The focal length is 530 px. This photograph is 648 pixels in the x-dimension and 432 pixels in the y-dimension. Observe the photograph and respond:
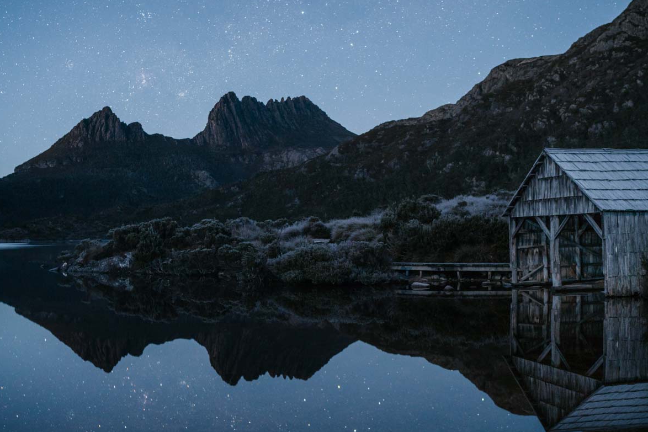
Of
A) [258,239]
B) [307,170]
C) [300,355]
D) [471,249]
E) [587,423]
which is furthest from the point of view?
[307,170]

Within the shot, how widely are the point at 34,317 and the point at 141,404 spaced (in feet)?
31.3

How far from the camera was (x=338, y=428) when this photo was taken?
641cm

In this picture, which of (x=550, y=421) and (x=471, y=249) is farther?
(x=471, y=249)

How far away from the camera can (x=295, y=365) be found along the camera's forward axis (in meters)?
9.49

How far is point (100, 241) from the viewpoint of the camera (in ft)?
119

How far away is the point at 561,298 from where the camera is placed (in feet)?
53.3

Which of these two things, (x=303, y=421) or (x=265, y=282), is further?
(x=265, y=282)

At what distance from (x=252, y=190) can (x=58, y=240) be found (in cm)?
2951

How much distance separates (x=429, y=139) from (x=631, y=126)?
2903 cm

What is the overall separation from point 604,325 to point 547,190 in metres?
6.89

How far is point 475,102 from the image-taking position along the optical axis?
258ft

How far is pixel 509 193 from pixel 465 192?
47.5 ft

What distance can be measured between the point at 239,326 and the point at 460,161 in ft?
166

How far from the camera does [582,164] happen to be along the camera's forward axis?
17.2 metres

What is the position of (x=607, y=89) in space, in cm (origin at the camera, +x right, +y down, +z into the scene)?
(3002, -1336, 5604)

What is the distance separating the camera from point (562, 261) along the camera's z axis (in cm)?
1946

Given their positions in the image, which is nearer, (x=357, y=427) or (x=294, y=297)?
(x=357, y=427)

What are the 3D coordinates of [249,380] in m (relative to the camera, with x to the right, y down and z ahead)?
(-1.22, 2.70, 8.64)

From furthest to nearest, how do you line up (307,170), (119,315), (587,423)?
(307,170) > (119,315) > (587,423)

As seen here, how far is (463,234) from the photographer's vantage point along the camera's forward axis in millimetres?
23562

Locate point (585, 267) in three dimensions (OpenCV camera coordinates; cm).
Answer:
(971, 191, 1963)

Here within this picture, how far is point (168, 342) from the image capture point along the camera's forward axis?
1173 cm
